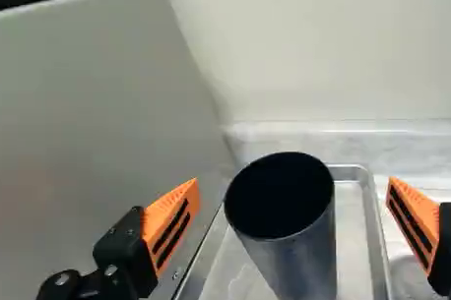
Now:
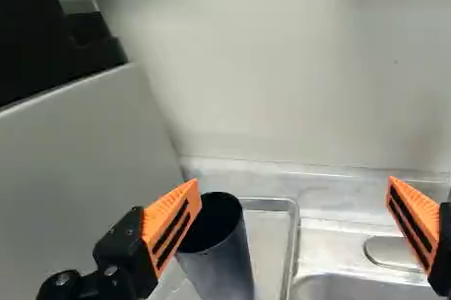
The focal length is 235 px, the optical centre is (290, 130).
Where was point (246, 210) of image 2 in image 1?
hidden
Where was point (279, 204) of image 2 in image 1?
[344, 171]
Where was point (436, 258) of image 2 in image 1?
on the gripper
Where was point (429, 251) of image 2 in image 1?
on the gripper
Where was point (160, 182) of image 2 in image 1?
[202, 148]
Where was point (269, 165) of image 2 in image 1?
[329, 124]
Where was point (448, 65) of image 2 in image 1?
out of view
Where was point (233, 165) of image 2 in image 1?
[284, 127]
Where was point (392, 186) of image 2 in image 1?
on the gripper
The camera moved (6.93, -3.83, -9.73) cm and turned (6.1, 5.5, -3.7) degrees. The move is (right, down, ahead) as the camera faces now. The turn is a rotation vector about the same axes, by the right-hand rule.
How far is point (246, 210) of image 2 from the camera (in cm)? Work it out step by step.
Match in image 1: hidden, so can't triangulate
Depth ≈ 49.8 cm
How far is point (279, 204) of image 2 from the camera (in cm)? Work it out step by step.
Match in image 1: (344, 171)
Lens distortion: small
Without the rotation = (344, 171) rotated by (-6.1, -5.5, 3.7) degrees = (318, 199)
Shift in x = 318 - 279 = 39 px
Pixels from centre = 318 - 290 = 28 px
Depth = (focal length × move right - pixels from centre × move ahead) / shift = (235 × 6.93 - 28 × (-9.73)) / 39 = (1628.55 - (-272.44)) / 39 = 1900.99 / 39 = 48.7 cm
